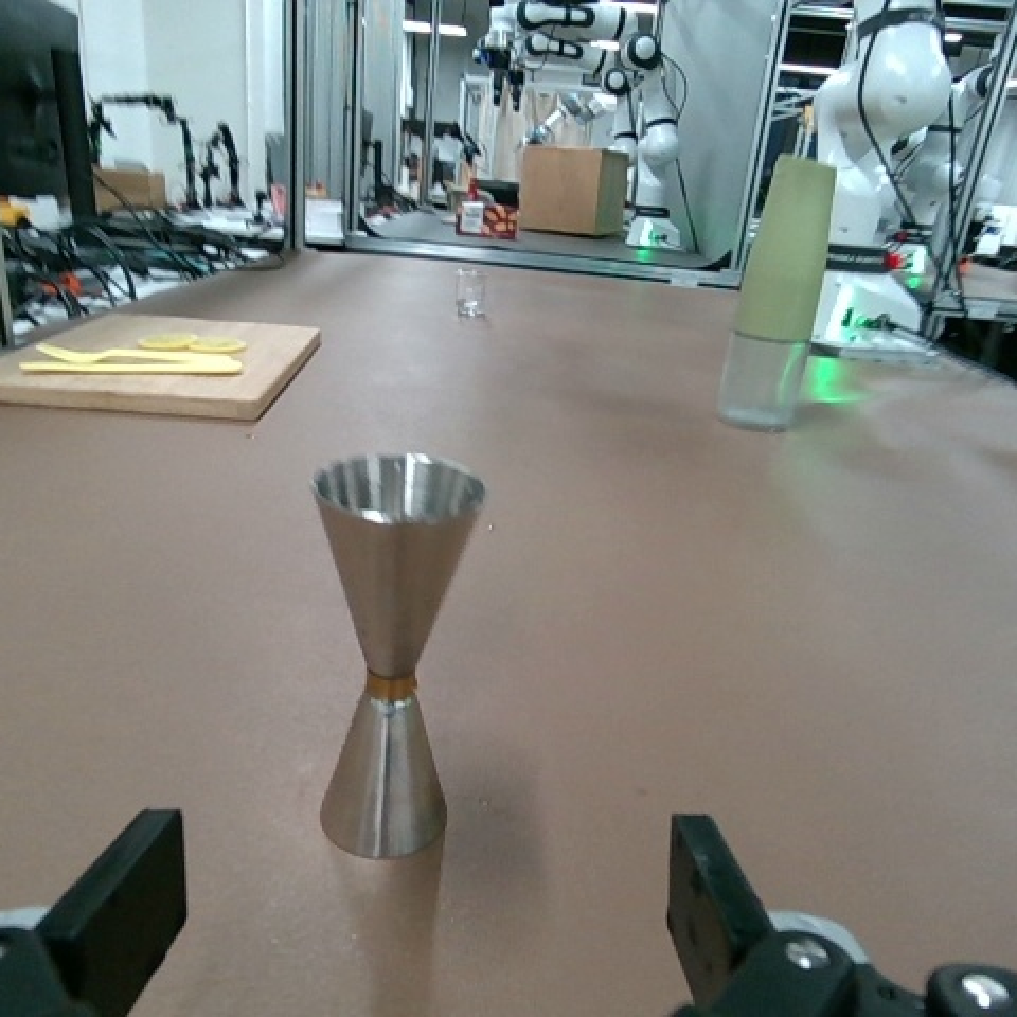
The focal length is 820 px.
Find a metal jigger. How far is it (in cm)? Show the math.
Location: (401, 804)
Edges: (398, 456), (406, 854)
Size in pixels = sqrt((406 - 398)^2 + (854 - 456)^2) = 398 px
Actual size: about 12.3 cm
Distance = focal length * actual size / size in pixels = 820 * 12.3 / 398 = 25.3 cm
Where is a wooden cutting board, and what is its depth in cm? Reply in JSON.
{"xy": [278, 350], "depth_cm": 81.2}
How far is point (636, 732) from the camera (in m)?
0.32
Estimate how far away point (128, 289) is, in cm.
115.5
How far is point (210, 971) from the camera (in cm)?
21.0
